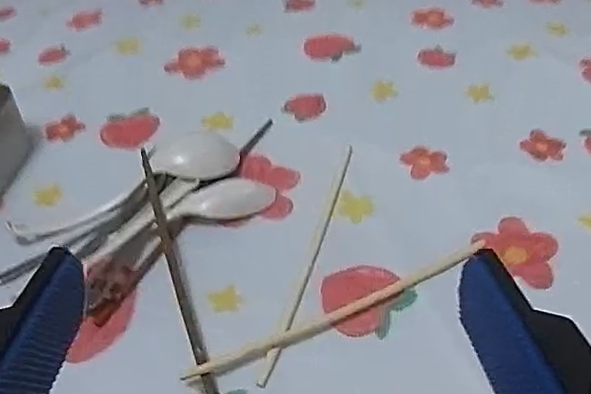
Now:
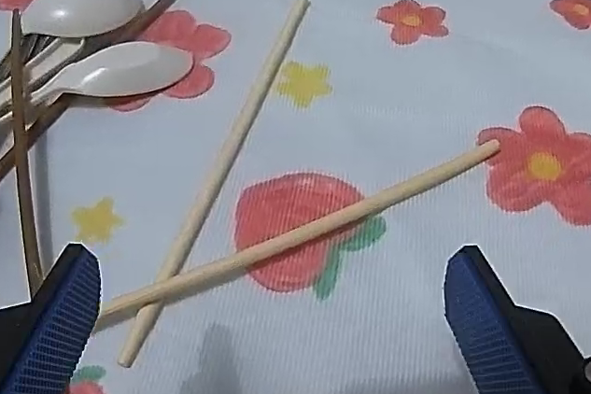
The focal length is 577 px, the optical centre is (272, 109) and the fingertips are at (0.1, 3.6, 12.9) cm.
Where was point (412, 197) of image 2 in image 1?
[432, 277]
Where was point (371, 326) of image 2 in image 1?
[414, 352]
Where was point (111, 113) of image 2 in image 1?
[223, 229]
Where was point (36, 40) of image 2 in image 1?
[164, 178]
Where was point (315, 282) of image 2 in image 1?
[376, 329]
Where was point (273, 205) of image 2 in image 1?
[344, 286]
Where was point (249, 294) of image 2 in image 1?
[336, 339]
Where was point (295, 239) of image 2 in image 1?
[361, 305]
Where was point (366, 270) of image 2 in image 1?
[408, 321]
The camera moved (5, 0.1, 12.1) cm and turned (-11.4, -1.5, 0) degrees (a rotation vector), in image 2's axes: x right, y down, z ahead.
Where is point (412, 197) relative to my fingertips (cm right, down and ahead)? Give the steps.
In image 1: (432, 277)
Lens distortion: too large to triangulate
Depth ≈ 20.5 cm
Right of the camera = (x - centre x) * depth / focal length = (412 - 272) * 20.5 / 577 = 5.0 cm
Down from the camera = (y - centre y) * depth / focal length = (197 - 109) * 20.5 / 577 = 3.1 cm
From the fingertips = (right, down, depth) - fingertips = (5.0, 3.1, 20.5) - (0.1, 3.6, 12.9) = (4.9, -0.5, 7.6) cm
Would closing now pinch that exact spot? no
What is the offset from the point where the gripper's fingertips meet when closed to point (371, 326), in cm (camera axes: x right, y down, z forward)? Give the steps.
In image 1: (414, 352)
Lens distortion: too large to triangulate
Depth ≈ 17.4 cm
Right of the camera ≈ 3.2 cm
Down from the camera ≈ 6.9 cm
From the fingertips = (right, down, depth) - fingertips = (3.2, 6.9, 17.4) - (0.1, 3.6, 12.9) = (3.1, 3.3, 4.5) cm
Would closing now pinch that exact spot? no
